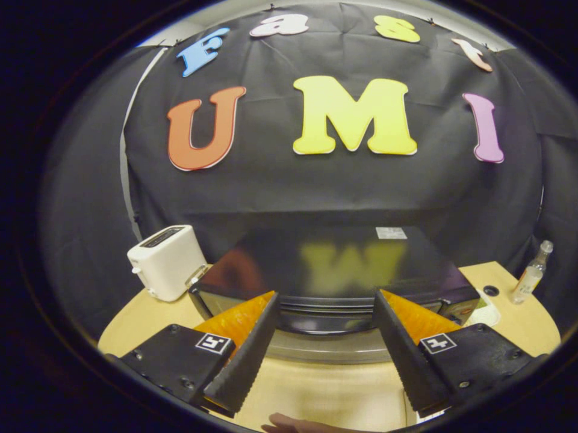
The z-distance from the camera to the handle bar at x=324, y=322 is 153 mm.
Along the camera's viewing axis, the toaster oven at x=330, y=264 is 227 mm out.
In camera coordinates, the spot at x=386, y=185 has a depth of 473 mm.
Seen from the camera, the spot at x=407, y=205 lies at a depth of 472 mm.
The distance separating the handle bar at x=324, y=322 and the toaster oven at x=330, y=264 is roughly 89 mm.
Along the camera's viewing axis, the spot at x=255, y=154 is 522 mm out.
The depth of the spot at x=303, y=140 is 488 mm.
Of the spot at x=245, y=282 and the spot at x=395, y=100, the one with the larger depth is the spot at x=395, y=100.
